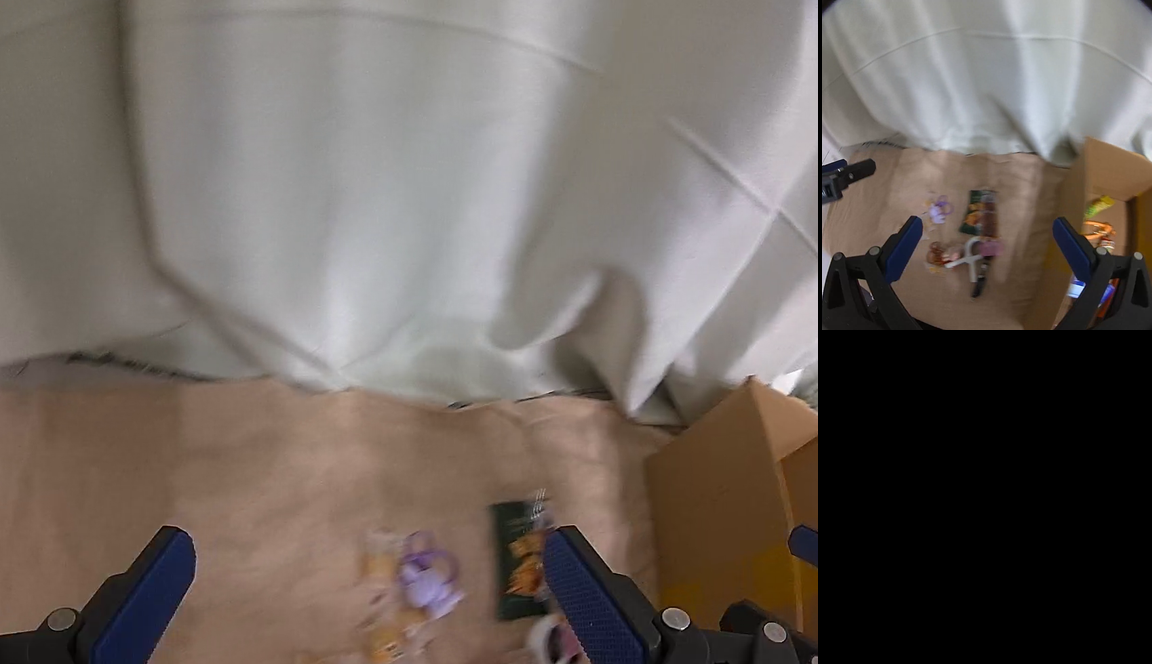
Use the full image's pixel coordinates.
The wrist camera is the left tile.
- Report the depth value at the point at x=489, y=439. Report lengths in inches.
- Somewhere near 14.0 in.
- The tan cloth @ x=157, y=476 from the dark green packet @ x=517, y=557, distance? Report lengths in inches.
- About 11.5 in, straight-line.
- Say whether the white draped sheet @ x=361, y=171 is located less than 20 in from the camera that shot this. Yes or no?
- yes
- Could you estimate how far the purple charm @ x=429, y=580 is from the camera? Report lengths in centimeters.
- Somewhere near 25.6 cm.
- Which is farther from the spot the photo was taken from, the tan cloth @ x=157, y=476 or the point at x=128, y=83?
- The tan cloth @ x=157, y=476, it's more distant.
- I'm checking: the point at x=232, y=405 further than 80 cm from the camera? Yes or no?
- no
